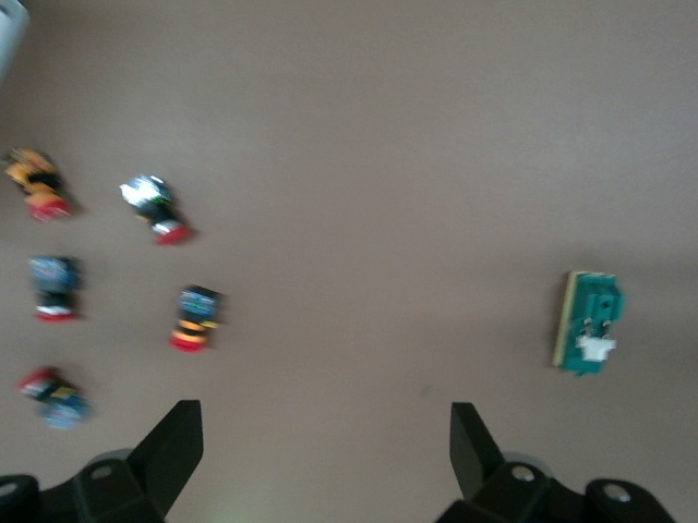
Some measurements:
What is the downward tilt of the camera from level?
Around 82°

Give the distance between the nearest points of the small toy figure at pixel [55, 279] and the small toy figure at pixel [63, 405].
Around 0.07 metres

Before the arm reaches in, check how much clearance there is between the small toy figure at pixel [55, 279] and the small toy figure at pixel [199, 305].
Around 0.13 metres

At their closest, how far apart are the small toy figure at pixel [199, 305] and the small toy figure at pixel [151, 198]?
Around 0.05 metres

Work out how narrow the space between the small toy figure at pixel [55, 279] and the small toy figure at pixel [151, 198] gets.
Around 0.11 metres

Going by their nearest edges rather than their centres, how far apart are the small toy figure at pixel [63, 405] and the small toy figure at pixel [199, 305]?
Around 0.16 metres

